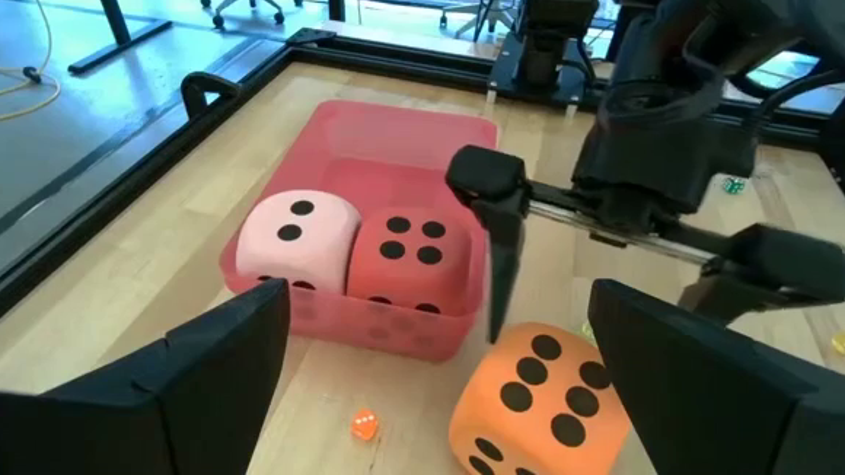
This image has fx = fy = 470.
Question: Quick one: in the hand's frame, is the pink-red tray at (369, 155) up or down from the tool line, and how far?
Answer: 58 mm down

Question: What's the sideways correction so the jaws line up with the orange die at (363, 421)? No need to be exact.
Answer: 29 mm to the left

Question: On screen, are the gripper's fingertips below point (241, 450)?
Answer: no

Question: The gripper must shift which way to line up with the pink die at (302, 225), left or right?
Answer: left

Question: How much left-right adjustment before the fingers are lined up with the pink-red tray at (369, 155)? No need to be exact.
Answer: 37 mm to the left

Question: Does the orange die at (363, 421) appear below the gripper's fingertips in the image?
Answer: yes

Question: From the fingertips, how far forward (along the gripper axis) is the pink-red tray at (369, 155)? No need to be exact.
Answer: 418 mm

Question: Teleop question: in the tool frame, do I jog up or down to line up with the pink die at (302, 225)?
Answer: down

